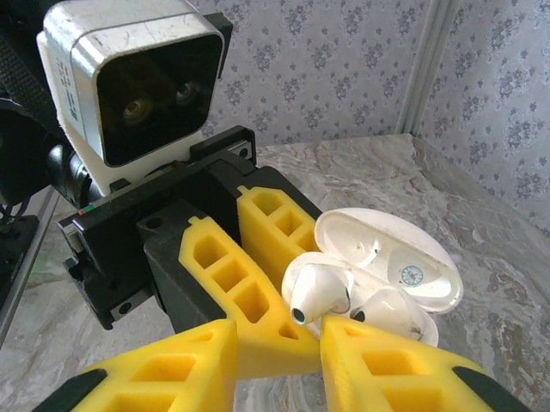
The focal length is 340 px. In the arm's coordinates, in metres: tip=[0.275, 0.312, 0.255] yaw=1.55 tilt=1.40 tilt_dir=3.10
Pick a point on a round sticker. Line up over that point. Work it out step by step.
Round sticker: pixel (411, 275)
Going straight down, the gripper lands at: (277, 357)
Error right in the picture ≈ 0.041 m
Error up in the picture ≈ 0.017 m
Picture right, in the arm's axes = (cos(yaw), sin(yaw)) = (cos(1.55), sin(1.55)) = (0.021, 1.000)
Picture up, in the arm's axes = (-sin(yaw), cos(yaw)) = (-1.000, 0.021)
Move = error right * picture right + error up * picture up = 0.041 * (0.021, 1.000) + 0.017 * (-1.000, 0.021) = (-0.016, 0.041) m
Target = tip + move = (0.275, 0.312) + (-0.016, 0.041) = (0.259, 0.353) m
Distance to move = sqrt((-0.016)^2 + 0.041^2) = 0.044 m
Lined up to begin with (within 0.02 m)? 0.044 >= 0.02, so no
